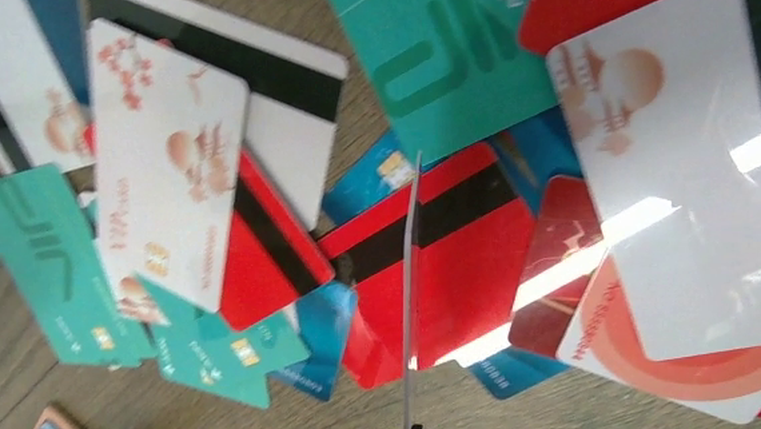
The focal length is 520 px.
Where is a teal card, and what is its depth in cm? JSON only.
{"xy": [28, 217], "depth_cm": 20.7}
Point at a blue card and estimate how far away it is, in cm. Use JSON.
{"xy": [325, 310], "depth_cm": 17.4}
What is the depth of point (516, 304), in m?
0.148
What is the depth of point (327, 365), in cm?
18.6
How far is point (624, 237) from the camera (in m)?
0.127
